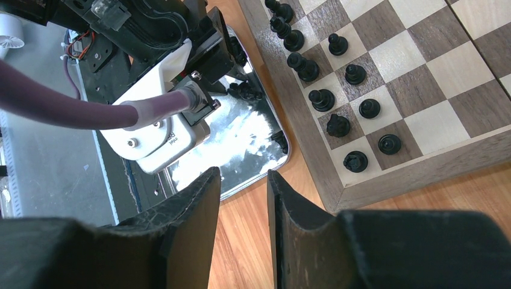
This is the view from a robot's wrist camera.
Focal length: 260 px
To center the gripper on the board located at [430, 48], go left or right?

right

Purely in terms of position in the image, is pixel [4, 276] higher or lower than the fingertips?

lower

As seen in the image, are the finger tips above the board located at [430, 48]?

no

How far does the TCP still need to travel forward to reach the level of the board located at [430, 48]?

0.092 m

